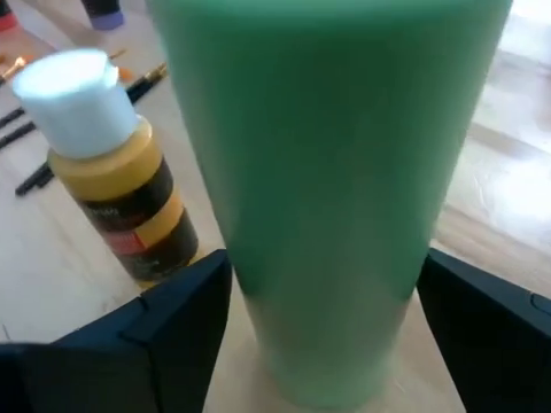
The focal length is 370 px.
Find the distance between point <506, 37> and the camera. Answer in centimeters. 30.0cm
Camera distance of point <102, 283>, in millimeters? 178mm
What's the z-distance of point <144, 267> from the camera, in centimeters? 15.2cm
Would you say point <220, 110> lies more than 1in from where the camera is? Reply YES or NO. YES
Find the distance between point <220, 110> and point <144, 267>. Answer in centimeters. 11.7cm
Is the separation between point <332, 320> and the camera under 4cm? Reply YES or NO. NO
